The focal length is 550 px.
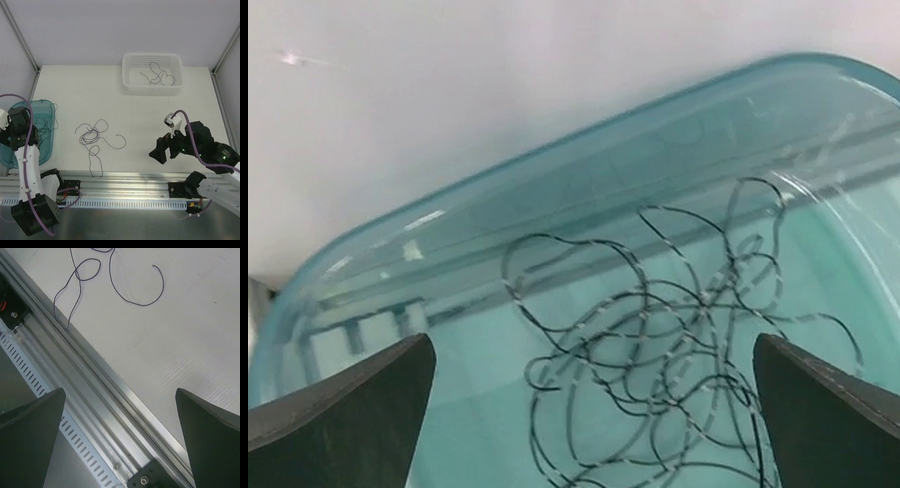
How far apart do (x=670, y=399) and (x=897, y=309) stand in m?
0.159

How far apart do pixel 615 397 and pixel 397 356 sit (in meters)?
0.208

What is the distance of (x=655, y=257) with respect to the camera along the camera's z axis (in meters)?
0.341

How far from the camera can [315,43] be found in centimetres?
18.5

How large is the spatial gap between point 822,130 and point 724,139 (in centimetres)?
5.7

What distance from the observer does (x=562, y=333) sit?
1.063ft

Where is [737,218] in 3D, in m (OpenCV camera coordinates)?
(0.105, -0.016, 0.349)

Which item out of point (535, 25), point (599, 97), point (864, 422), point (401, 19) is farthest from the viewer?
point (599, 97)

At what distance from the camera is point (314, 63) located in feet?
0.632

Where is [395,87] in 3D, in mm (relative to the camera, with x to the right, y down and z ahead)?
(-68, -60, 217)

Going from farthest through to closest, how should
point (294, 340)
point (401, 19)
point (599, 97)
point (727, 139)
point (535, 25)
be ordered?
point (727, 139), point (599, 97), point (294, 340), point (535, 25), point (401, 19)

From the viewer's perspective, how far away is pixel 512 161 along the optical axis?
27.5 cm

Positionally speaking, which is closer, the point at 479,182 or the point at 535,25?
the point at 535,25

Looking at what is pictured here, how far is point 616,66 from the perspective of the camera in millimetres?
253

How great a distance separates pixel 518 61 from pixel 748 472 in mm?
251

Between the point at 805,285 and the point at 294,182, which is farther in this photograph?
the point at 805,285

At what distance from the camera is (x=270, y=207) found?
0.870 feet

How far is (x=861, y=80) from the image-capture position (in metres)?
0.284

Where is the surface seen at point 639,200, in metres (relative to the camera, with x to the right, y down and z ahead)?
(0.039, -0.026, 0.326)

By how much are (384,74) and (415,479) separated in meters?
0.210

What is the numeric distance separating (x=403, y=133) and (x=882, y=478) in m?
0.223

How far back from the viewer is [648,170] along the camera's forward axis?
0.303 m

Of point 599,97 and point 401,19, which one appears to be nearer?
point 401,19
